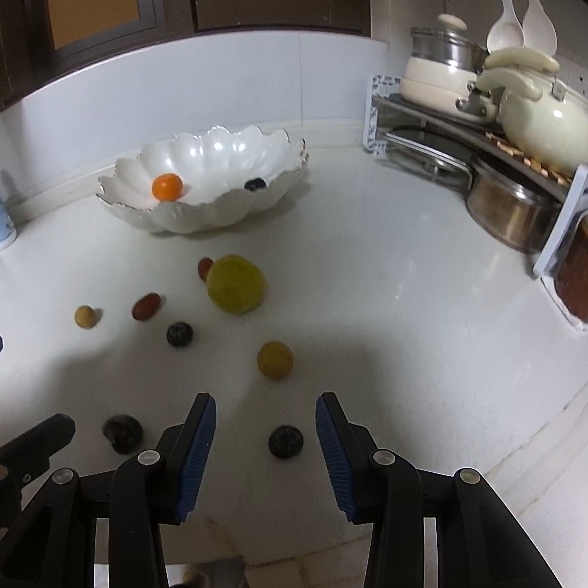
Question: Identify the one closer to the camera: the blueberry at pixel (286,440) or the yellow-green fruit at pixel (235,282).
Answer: the blueberry

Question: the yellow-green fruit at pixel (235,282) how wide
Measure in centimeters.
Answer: ~5.0 centimeters

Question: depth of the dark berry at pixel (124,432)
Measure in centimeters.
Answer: ~17.5 centimeters

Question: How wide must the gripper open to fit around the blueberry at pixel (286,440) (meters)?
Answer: ~0.022 meters

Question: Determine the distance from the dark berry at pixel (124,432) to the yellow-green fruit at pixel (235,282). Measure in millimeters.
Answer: ~138 millimeters

